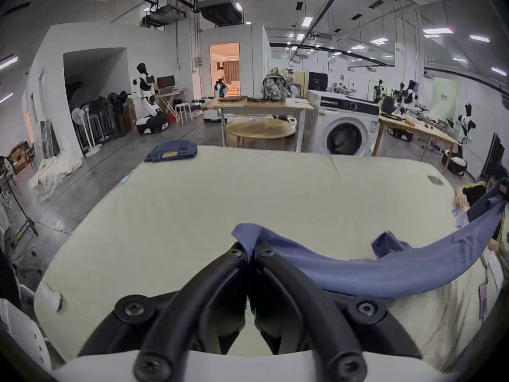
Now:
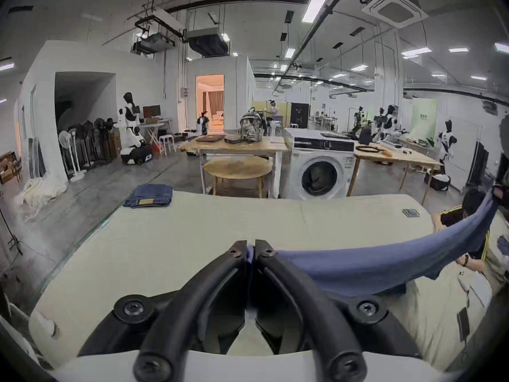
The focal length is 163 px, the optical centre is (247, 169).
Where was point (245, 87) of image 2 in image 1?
[261, 56]
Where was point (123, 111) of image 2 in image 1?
[138, 81]
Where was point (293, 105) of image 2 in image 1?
[311, 74]
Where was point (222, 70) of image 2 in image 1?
[237, 38]
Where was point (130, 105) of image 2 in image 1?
[144, 75]
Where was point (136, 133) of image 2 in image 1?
[152, 103]
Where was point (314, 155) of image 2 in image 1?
[340, 115]
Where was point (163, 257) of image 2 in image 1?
[191, 205]
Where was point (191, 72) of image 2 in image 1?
[204, 41]
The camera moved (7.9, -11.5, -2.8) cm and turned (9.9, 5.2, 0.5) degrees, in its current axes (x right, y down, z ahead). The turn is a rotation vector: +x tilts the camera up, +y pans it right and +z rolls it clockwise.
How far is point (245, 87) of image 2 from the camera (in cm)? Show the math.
Match in image 1: (261, 56)
Lens distortion: too large to triangulate
Depth by eye ≈ 557.9 cm
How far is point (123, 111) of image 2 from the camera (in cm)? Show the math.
Match in image 1: (138, 81)
Lens distortion: too large to triangulate
Depth by eye ≈ 255.5 cm
